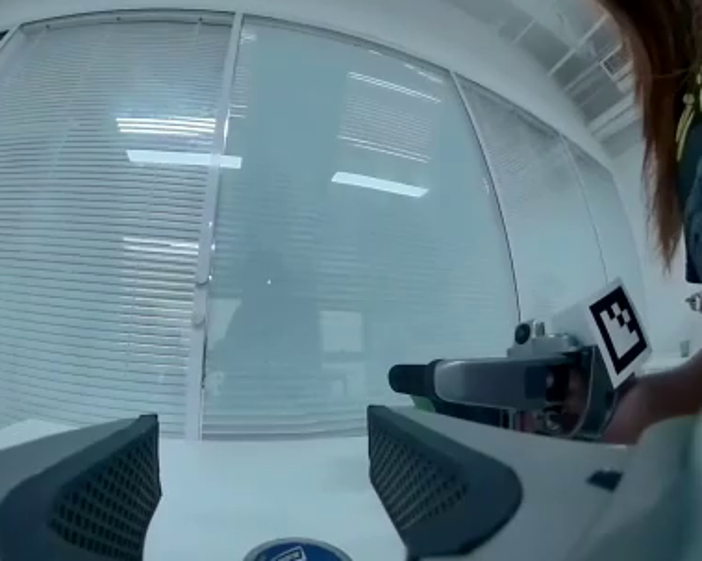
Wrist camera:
Input: which one is more distant pixel 119,123 or pixel 297,15
Output: pixel 297,15
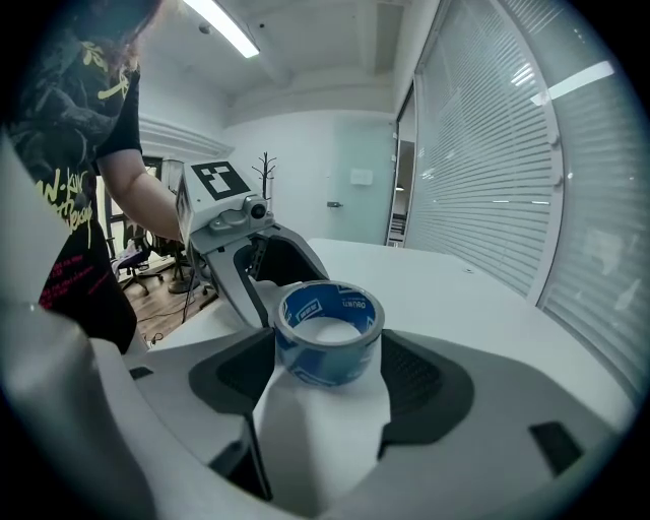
Input: which one is more distant pixel 261,250 or pixel 343,187
Output: pixel 343,187
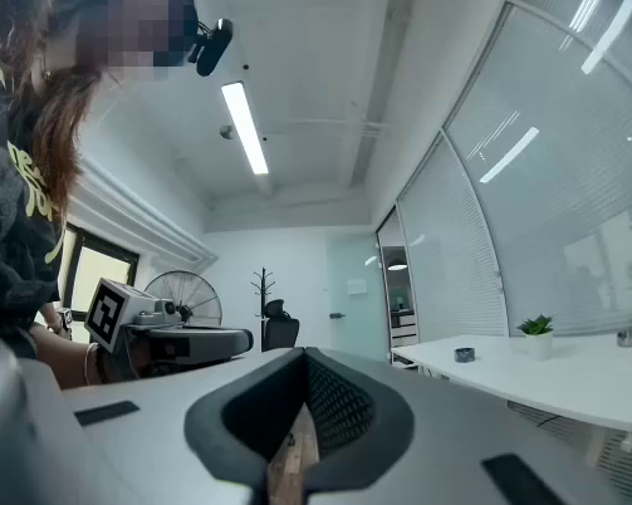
Input: which one is more distant pixel 430,264 or pixel 138,241
Output: pixel 138,241
